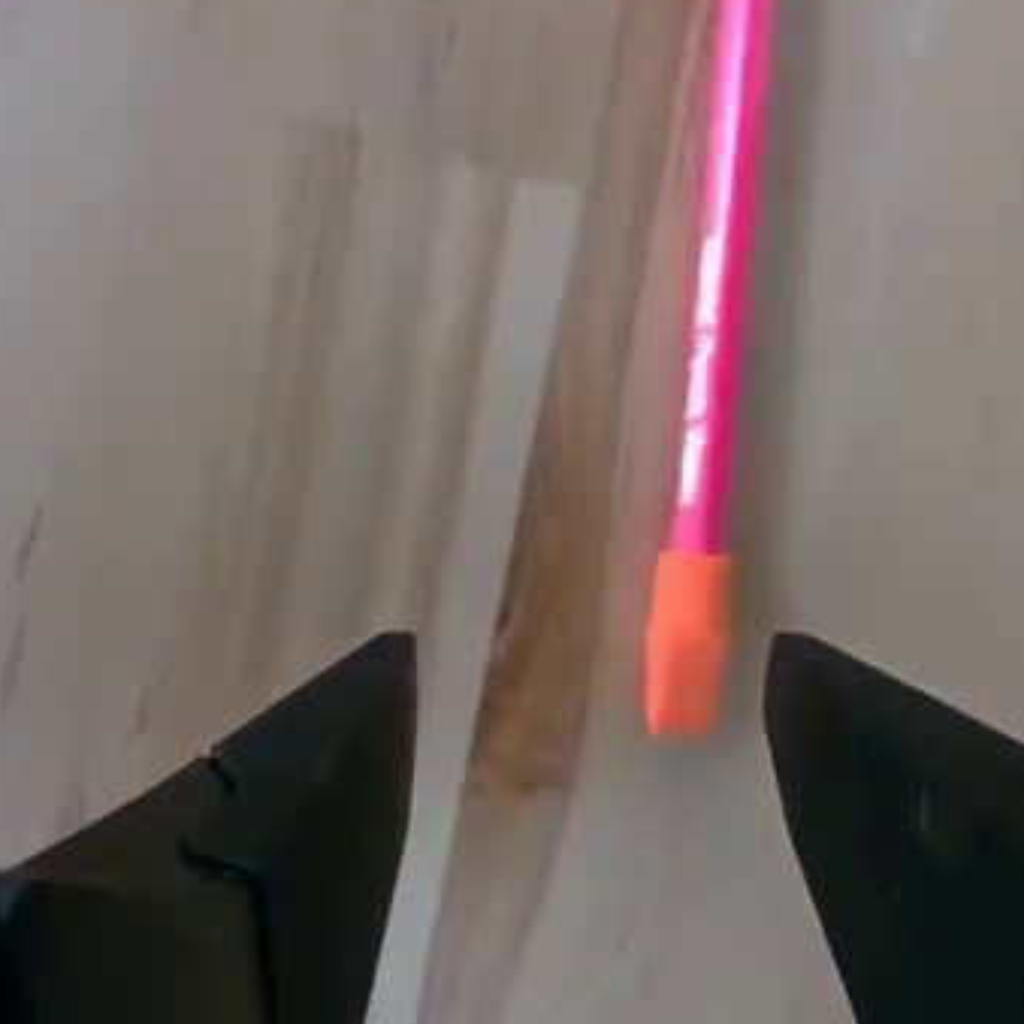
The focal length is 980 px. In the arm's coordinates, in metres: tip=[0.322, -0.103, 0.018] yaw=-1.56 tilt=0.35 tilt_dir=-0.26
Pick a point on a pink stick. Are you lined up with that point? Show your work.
Pink stick: pixel (738, 95)
Spot straight below the gripper: (572, 644)
Gap right in the picture ≈ 0.022 m
Gap up in the picture ≈ 0.077 m
Picture right, in the arm's axes = (cos(yaw), sin(yaw)) = (cos(-1.56), sin(-1.56)) = (0.011, -1.000)
Picture up, in the arm's axes = (-sin(yaw), cos(yaw)) = (1.000, 0.011)
Move = gap right × picture right + gap up × picture up = 0.022 × (0.011, -1.000) + 0.077 × (1.000, 0.011) = (0.077, -0.021) m
Goal = tip + move = (0.322, -0.103) + (0.077, -0.021) = (0.399, -0.124) m
Distance to move = √(0.077² + (-0.021)²) = 0.080 m
Lined up (within 0.02 m)? 0.080 ≥ 0.02, so no
